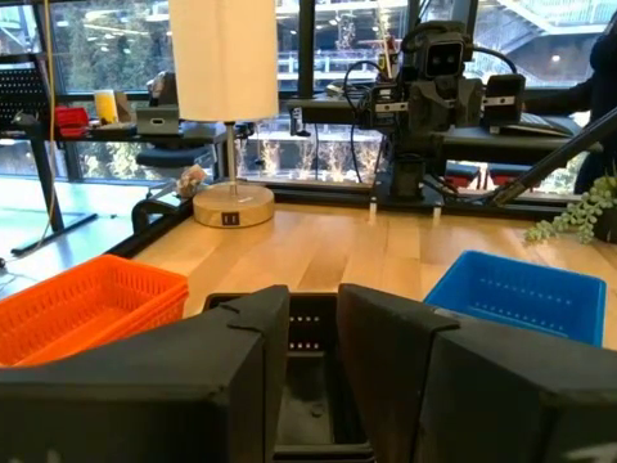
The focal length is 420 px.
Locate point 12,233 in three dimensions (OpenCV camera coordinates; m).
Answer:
(-2.127, 0.013, 2.802)

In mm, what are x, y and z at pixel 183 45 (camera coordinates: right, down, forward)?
(-187, -277, 606)

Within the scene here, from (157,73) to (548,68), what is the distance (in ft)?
8.530

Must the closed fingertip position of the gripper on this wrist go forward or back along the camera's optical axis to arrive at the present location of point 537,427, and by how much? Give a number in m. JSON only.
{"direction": "back", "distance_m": 0.071}

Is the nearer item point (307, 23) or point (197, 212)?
point (197, 212)

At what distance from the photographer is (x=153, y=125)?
1919 mm

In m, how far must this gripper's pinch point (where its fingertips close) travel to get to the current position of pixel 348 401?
0.222

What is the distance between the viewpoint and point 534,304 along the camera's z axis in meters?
0.402

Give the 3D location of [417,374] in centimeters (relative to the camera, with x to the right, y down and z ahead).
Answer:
(1.6, 2.2, 6.5)

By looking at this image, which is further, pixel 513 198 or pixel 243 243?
pixel 513 198

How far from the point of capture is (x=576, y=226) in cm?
65.7

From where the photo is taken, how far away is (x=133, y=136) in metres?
1.916

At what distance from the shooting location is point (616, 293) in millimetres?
491

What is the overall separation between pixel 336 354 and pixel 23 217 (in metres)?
3.428

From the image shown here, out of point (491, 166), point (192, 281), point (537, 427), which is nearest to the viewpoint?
point (537, 427)

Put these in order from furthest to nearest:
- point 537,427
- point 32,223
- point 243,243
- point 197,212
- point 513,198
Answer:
point 32,223 > point 513,198 > point 197,212 > point 243,243 > point 537,427

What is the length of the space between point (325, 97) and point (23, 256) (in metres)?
2.300

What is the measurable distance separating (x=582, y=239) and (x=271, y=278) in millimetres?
464

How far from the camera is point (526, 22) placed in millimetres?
2624

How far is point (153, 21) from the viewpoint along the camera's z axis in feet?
9.360

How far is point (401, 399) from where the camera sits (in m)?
0.066

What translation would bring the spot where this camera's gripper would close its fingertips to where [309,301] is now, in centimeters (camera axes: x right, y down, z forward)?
(-0.1, 3.9, 24.0)

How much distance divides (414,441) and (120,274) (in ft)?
1.265

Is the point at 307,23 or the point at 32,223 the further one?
the point at 32,223

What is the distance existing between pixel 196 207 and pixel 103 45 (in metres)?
2.915

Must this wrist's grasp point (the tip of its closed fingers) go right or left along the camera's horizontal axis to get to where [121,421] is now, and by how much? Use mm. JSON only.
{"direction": "left", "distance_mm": 17}

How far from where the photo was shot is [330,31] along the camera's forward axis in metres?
2.344
